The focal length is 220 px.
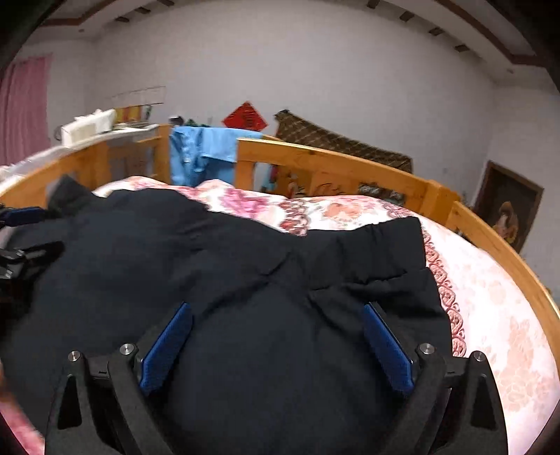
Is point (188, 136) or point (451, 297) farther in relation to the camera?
point (188, 136)

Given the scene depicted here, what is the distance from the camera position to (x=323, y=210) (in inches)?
13.00

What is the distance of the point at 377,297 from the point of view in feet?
0.355

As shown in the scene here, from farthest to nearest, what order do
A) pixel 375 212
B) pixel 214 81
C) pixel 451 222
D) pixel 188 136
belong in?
pixel 214 81
pixel 188 136
pixel 451 222
pixel 375 212

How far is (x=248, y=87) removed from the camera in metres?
1.583

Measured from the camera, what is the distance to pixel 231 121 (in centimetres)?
175.9

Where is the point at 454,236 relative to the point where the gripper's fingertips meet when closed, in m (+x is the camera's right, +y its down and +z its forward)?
(0.275, -0.048, 0.123)

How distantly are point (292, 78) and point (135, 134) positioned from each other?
1.580 m

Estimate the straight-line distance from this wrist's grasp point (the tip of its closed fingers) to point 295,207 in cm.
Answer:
25.1

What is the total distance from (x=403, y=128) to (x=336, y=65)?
87.8 centimetres

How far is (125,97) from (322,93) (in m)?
2.211

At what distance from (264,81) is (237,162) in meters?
1.680

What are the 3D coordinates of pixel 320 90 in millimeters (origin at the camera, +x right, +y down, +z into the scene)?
(384, -1394, 1552)

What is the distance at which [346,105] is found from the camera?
1.592 m

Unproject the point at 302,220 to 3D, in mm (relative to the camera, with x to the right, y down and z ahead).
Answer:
(38, -36, 332)

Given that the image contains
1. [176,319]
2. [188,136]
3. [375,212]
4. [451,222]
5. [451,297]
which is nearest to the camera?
[176,319]

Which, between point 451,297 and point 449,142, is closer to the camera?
point 451,297

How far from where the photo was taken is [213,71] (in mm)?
1500

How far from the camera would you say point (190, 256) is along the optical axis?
0.450ft

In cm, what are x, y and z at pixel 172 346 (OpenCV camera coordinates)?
(-4.5, 4.4, 7.6)

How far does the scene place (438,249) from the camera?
23.1 centimetres

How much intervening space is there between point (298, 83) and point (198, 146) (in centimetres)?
138.2

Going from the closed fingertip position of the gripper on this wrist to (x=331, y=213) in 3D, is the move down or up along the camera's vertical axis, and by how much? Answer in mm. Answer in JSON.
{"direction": "up", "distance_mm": 83}

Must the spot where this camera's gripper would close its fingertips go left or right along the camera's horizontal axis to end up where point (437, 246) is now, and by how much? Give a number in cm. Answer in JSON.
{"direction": "right", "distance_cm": 21.8}

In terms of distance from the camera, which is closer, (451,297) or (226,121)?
(451,297)

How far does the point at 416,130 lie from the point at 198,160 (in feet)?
6.719

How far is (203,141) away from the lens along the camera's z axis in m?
0.787
